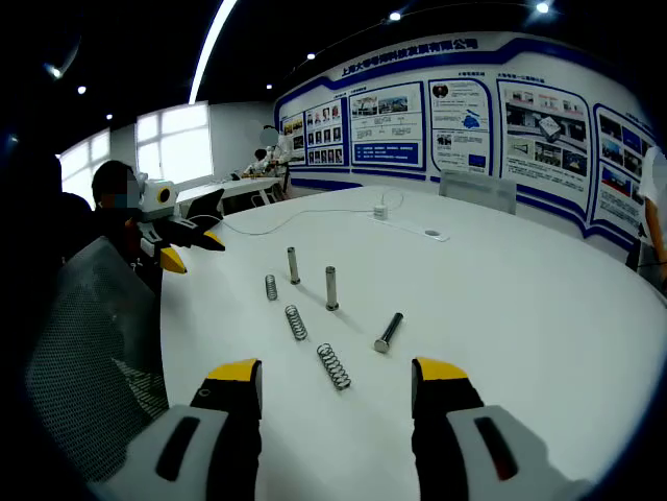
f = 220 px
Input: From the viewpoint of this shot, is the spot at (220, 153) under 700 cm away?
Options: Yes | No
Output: Yes
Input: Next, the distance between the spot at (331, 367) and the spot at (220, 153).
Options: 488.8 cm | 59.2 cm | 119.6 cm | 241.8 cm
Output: 488.8 cm
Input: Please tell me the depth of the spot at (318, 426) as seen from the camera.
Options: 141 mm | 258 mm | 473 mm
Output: 141 mm
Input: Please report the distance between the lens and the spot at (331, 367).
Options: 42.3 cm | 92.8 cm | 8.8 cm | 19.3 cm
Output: 19.3 cm
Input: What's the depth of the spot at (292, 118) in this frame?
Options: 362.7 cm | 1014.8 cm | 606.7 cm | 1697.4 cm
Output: 362.7 cm
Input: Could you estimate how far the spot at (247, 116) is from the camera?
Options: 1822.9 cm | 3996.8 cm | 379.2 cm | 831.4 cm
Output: 379.2 cm
